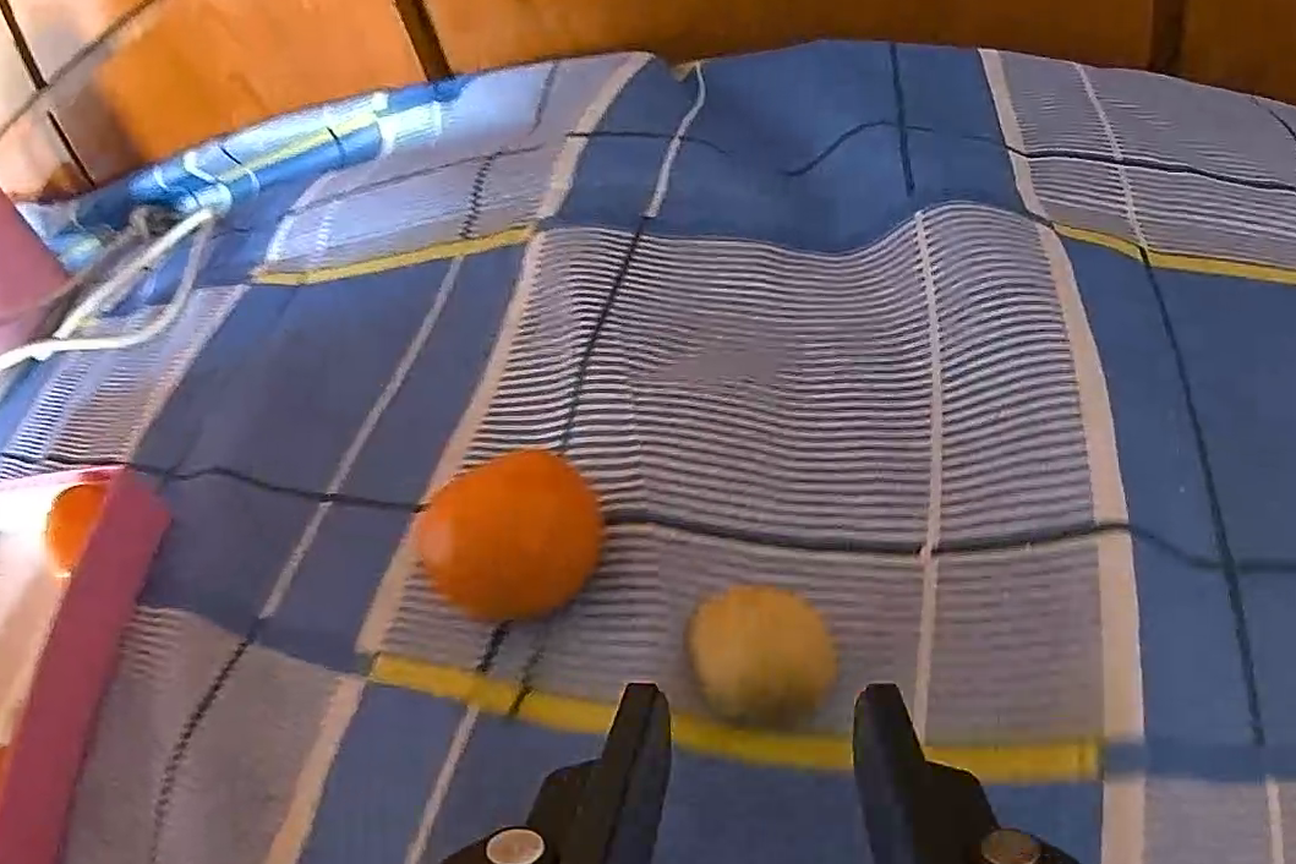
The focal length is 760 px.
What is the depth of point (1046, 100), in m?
0.250
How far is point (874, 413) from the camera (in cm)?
18.6
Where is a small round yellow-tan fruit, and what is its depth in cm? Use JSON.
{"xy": [759, 646], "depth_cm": 13.7}
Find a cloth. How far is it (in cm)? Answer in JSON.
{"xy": [1268, 492], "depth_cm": 15.5}
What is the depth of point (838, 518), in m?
0.171
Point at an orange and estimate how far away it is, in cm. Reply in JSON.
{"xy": [507, 536], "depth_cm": 14.9}
